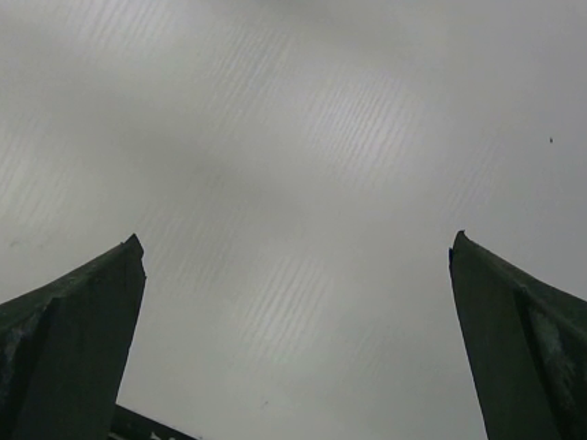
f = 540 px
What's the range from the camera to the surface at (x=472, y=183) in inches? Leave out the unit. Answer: 14
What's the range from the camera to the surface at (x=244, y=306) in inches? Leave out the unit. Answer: 15
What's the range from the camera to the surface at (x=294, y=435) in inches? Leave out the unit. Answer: 15
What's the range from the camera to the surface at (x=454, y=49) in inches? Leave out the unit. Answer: 14
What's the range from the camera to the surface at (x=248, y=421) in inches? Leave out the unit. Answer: 15
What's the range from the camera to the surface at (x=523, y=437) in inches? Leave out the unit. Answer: 4
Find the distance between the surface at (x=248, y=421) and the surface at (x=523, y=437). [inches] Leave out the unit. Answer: 12
